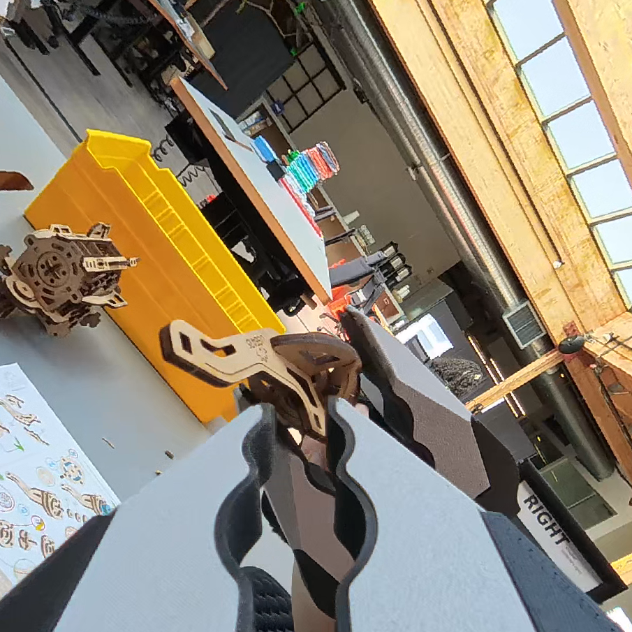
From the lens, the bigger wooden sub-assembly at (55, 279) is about 422 mm away.
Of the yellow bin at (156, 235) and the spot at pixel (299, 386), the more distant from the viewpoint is the yellow bin at (156, 235).
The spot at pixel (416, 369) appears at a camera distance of 182 mm.
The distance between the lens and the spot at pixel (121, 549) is 82 mm.
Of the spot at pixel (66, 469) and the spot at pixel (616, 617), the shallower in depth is the spot at pixel (66, 469).
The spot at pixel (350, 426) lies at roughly 117 mm from the camera.
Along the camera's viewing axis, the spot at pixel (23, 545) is 282 mm out.
